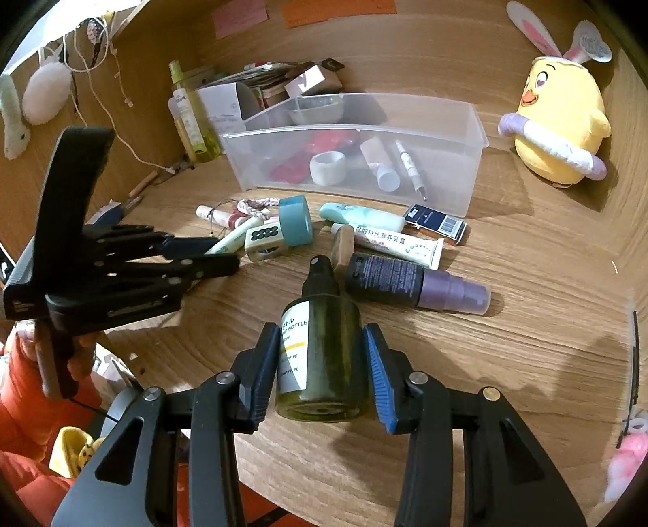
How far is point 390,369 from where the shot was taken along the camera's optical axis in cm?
8.1

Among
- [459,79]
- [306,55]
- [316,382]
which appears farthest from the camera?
[306,55]

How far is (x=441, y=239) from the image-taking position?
16.0cm

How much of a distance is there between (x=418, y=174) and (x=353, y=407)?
0.175m

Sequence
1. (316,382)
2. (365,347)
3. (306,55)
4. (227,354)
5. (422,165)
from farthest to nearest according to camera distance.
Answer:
(306,55) → (422,165) → (227,354) → (365,347) → (316,382)

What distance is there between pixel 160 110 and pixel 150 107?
0.028 metres

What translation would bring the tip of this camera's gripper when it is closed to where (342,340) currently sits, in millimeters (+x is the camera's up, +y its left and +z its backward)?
(8, -8, 31)

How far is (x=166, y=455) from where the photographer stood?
0.152 ft

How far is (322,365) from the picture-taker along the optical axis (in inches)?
3.49

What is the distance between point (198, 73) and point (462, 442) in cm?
68.2

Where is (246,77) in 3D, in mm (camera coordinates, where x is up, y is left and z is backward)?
(305, 117, -299)

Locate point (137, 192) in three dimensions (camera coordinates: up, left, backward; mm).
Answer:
(161, 384, -406)

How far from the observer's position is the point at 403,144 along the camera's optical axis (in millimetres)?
166

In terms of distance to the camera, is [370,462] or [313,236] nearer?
[370,462]

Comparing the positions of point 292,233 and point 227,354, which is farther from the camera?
point 292,233

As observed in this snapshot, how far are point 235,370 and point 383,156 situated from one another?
18.3 centimetres

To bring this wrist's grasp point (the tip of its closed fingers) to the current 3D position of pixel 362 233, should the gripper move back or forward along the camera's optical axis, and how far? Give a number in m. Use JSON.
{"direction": "forward", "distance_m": 0.050}

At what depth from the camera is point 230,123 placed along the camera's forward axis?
35.8cm

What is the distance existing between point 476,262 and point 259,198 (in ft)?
0.747

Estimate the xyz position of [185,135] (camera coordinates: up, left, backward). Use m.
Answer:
(0.256, 0.258, -0.379)

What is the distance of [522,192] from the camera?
0.666ft

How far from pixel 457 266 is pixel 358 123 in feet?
0.849

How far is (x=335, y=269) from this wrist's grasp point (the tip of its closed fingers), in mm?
43

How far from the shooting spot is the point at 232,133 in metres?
0.228

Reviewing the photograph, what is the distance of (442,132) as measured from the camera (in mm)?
264

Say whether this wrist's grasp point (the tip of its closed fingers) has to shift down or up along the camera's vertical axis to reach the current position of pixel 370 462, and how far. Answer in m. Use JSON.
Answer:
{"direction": "down", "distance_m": 0.057}

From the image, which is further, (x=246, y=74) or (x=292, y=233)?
(x=246, y=74)
